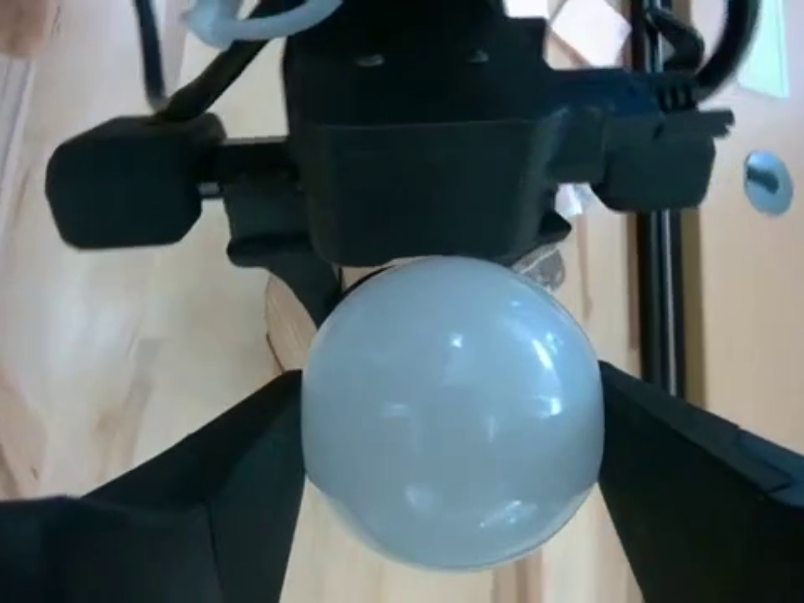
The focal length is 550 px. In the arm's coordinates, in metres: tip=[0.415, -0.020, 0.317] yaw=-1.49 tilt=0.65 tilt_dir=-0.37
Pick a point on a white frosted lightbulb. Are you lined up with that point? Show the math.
White frosted lightbulb: at (451, 417)
Going straight down, the gripper lands at: (465, 394)
Offset right in the picture ≈ -0.009 m
Offset up in the picture ≈ -0.005 m
Picture right, in the arm's axes = (cos(yaw), sin(yaw)) = (cos(-1.49), sin(-1.49)) = (0.081, -0.997)
Picture up, in the arm's axes = (-sin(yaw), cos(yaw)) = (0.997, 0.081)
Move = offset right × picture right + offset up × picture up = -0.009 × (0.081, -0.997) + (-0.005) × (0.997, 0.081) = (-0.006, 0.009) m
Goal = tip + move = (0.415, -0.020) + (-0.006, 0.009) = (0.409, -0.011) m
Distance to move = √((-0.006)² + 0.009²) = 0.011 m
Lined up (within 0.02 m)? 0.011 < 0.02, so yes
